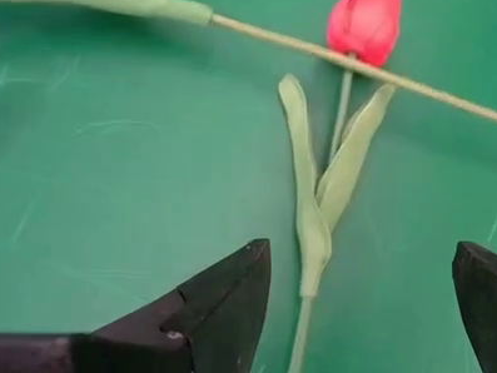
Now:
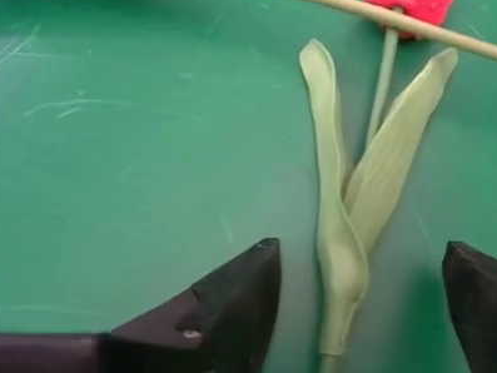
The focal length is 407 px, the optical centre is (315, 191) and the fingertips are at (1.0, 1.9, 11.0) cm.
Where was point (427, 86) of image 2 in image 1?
[373, 113]
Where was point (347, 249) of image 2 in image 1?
[317, 229]
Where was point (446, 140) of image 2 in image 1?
[386, 152]
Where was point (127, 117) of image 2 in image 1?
[152, 134]
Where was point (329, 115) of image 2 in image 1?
[303, 136]
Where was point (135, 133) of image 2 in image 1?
[160, 147]
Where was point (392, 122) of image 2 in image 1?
[348, 142]
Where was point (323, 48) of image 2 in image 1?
[296, 81]
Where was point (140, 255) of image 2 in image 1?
[175, 242]
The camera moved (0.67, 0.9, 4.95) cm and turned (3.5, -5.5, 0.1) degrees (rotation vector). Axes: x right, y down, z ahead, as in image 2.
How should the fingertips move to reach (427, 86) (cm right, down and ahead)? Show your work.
In image 1: (373, 113)
Lens distortion: small
Without the rotation = (373, 113) rotated by (-3.5, 5.5, -0.1) degrees = (413, 137)
Parallax in y = 137 − 86 = 51 px
Pixels from centre = 137 − 191 = -54 px
Depth = (focal length × move down − pixels from centre × move ahead) ÷ parallax = (407 × 0.9 − (-54) × 4.95) ÷ 51 = (366.3 − (-267.3)) ÷ 51 = 633.6 ÷ 51 = 12.4 cm
Right of the camera = (x − centre x) × depth ÷ focal length = (427 − 315) × 12.4 ÷ 407 = 3.4 cm
Down from the camera = (y − centre y) × depth ÷ focal length = (86 − 191) × 12.4 ÷ 407 = -3.2 cm
From the fingertips = (right, down, depth) − fingertips = (3.4, -3.2, 12.4) − (1.0, 1.9, 11.0) = (2.4, -5.1, 1.4) cm
Would closing now pinch that exact spot? no
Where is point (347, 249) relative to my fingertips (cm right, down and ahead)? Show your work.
In image 1: (317, 229)
Lens distortion: small
Without the rotation = (317, 229) rotated by (-3.5, 5.5, -0.1) degrees = (356, 254)
Parallax in x = 356 − 347 = 9 px, too small to triangulate
Estimated depth ≈ 10.4 cm
Right of the camera = (x − centre x) × depth ÷ focal length = (347 − 315) × 10.4 ÷ 407 = 0.8 cm
Down from the camera = (y − centre y) × depth ÷ focal length = (249 − 191) × 10.4 ÷ 407 = 1.5 cm
From the fingertips = (right, down, depth) − fingertips = (0.8, 1.5, 10.4) − (1.0, 1.9, 11.0) = (-0.2, -0.4, -0.6) cm
Would closing now pinch that exact spot? yes
